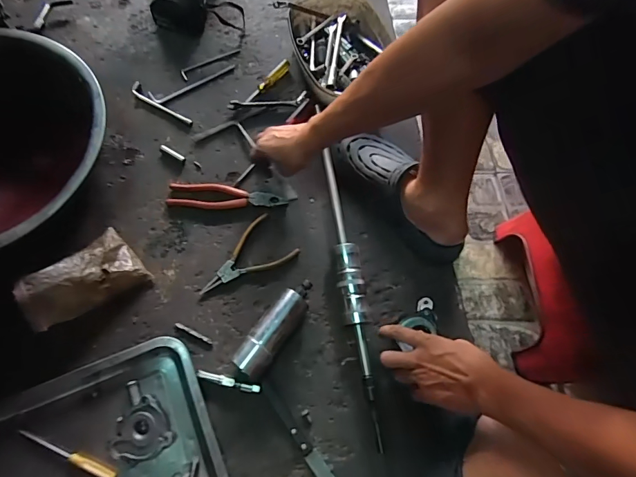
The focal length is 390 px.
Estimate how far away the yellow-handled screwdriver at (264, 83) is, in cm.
77.8
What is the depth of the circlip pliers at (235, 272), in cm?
62.9
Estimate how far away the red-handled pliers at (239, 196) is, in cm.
67.4
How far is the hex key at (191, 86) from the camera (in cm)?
78.6
